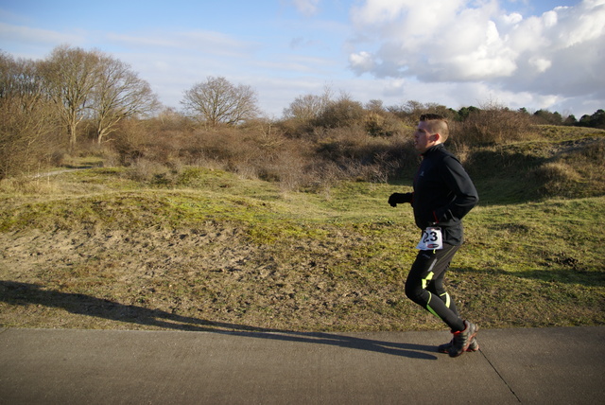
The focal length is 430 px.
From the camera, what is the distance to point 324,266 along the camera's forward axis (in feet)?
20.3

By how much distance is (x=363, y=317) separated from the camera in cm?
458

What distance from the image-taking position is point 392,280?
222 inches

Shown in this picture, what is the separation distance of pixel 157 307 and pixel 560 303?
4538 mm

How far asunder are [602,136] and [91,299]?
2138 cm

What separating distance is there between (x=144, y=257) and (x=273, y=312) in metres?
2.91

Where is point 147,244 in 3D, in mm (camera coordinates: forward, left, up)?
(7207, 2602, -708)

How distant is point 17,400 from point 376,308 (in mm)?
3376

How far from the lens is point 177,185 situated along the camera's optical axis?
18172 millimetres

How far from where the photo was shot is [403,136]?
29141 mm

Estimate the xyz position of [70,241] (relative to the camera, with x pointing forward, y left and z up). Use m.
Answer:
(7.41, 4.01, -0.68)

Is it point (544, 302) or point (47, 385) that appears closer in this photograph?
point (47, 385)

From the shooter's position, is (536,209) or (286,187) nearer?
(536,209)

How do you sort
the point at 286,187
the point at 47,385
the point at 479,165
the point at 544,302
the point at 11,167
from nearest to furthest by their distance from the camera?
the point at 47,385, the point at 544,302, the point at 11,167, the point at 286,187, the point at 479,165

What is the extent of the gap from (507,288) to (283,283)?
9.18 ft

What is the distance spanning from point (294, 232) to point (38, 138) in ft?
37.5

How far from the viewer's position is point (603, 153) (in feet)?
54.3

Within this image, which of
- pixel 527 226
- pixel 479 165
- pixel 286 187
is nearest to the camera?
pixel 527 226

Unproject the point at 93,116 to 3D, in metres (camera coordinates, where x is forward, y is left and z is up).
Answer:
(43.88, 21.46, 8.77)

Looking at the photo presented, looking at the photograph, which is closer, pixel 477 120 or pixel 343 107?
pixel 477 120

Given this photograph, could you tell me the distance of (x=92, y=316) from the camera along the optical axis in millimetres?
4590

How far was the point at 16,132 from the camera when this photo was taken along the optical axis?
548 inches

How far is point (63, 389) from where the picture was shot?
3203mm
